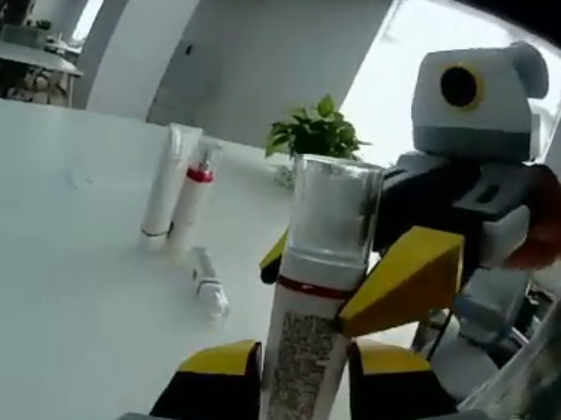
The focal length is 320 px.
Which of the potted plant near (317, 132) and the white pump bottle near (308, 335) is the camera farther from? The potted plant
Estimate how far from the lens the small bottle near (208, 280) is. 37.6 centimetres
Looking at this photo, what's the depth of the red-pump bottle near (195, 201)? 43.3 centimetres
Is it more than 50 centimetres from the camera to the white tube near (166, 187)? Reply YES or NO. NO
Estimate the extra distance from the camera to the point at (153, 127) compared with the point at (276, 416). 104.1 centimetres
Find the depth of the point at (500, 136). 13.1 centimetres
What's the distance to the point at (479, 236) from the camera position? 10.1 centimetres
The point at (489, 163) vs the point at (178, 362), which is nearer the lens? The point at (489, 163)
